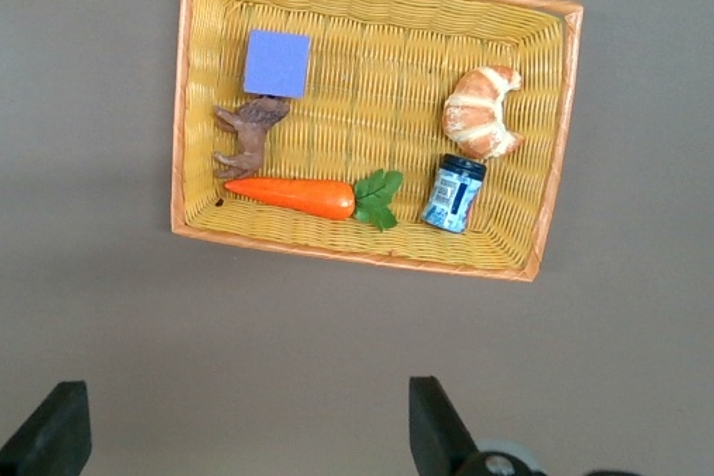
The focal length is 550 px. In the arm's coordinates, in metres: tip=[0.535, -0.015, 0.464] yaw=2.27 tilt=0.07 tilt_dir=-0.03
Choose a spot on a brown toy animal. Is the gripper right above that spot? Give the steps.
Brown toy animal: pixel (254, 119)
Where the gripper would land: (292, 173)
Error right in the image ≈ -0.039 m
Error up in the image ≈ 0.062 m
Image right, in the arm's axes = (cos(yaw), sin(yaw)) = (cos(2.27), sin(2.27)) = (-0.644, 0.765)
Image up, in the arm's axes = (-sin(yaw), cos(yaw)) = (-0.765, -0.644)
Move = error right × image right + error up × image up = -0.039 × (-0.644, 0.765) + 0.062 × (-0.765, -0.644) = (-0.022, -0.070) m
New position = tip + move = (0.535, -0.015) + (-0.022, -0.070) = (0.513, -0.085) m
Length of the move = √((-0.022)² + (-0.070)²) = 0.073 m
Lined up (within 0.02 m)? 0.073 ≥ 0.02, so no
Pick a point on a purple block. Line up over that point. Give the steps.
Purple block: pixel (276, 55)
Where the gripper would land: (292, 173)
Error right in the image ≈ -0.014 m
Error up in the image ≈ 0.125 m
Image right, in the arm's axes = (cos(yaw), sin(yaw)) = (cos(2.27), sin(2.27)) = (-0.644, 0.765)
Image up, in the arm's axes = (-sin(yaw), cos(yaw)) = (-0.765, -0.644)
Move = error right × image right + error up × image up = -0.014 × (-0.644, 0.765) + 0.125 × (-0.765, -0.644) = (-0.087, -0.091) m
New position = tip + move = (0.535, -0.015) + (-0.087, -0.091) = (0.448, -0.106) m
Length of the move = √((-0.087)² + (-0.091)²) = 0.126 m
Lined up before the move (within 0.02 m)? 0.126 ≥ 0.02, so no
